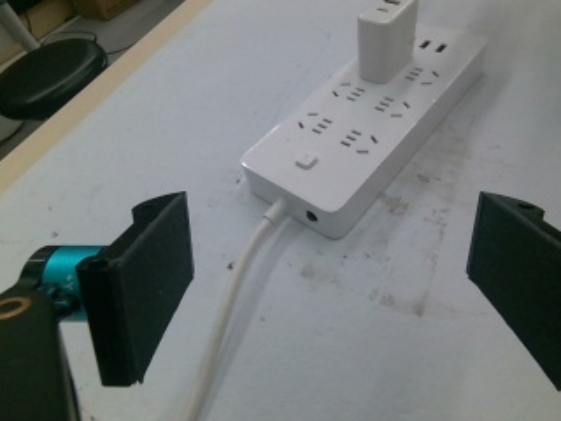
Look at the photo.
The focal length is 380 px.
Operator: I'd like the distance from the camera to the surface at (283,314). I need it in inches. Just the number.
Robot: 8.8
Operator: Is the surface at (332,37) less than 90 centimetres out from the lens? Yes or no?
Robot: Yes
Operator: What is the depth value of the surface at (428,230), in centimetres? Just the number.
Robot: 23.8
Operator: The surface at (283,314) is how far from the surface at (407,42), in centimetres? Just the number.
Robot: 22.0
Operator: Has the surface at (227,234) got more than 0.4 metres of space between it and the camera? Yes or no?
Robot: No
